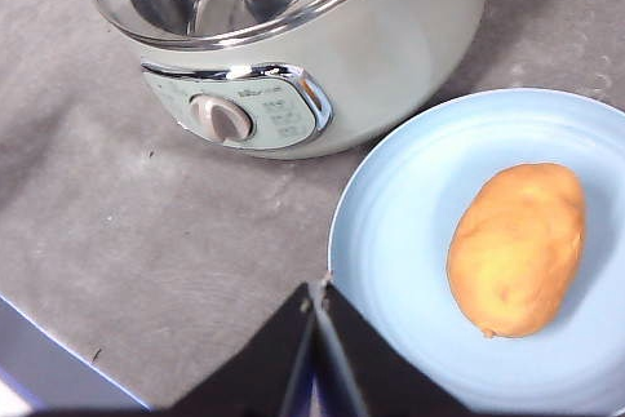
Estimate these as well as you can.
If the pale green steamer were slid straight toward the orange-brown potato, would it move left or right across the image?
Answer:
right
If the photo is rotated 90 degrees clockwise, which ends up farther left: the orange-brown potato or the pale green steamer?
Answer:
the orange-brown potato
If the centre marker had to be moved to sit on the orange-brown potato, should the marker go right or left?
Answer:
right
